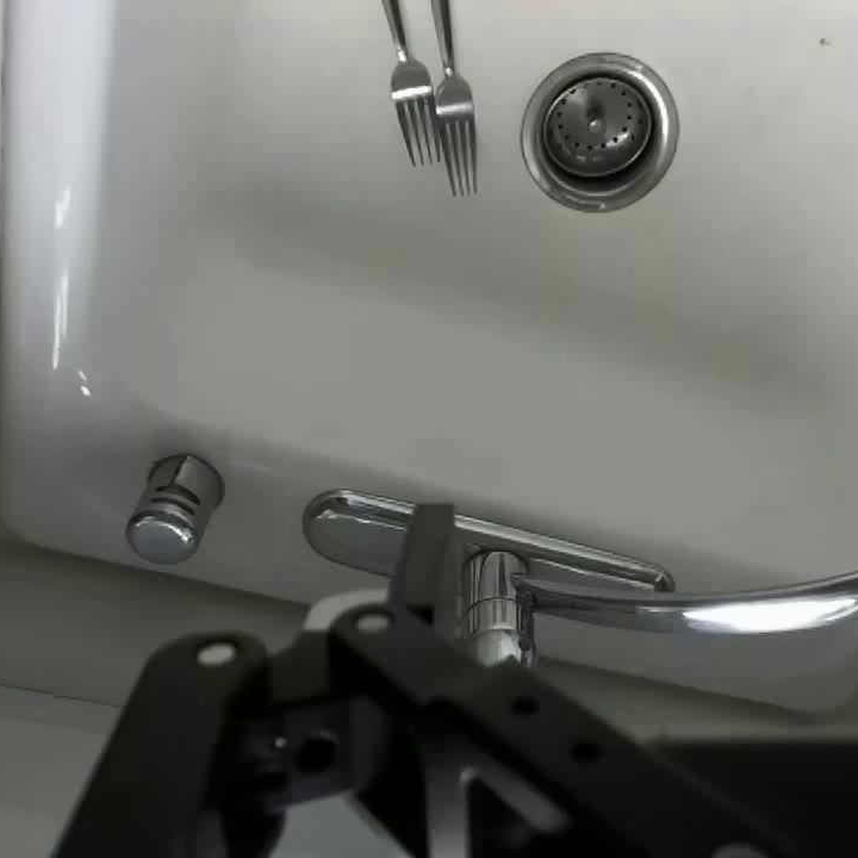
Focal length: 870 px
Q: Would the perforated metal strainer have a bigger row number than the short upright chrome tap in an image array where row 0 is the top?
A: No
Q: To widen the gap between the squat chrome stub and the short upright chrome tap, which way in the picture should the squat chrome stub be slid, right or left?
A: Left
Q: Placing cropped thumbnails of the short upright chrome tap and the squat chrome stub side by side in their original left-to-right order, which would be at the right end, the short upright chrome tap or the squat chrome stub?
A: The short upright chrome tap
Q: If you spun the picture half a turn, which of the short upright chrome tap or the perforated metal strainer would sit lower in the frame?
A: The perforated metal strainer
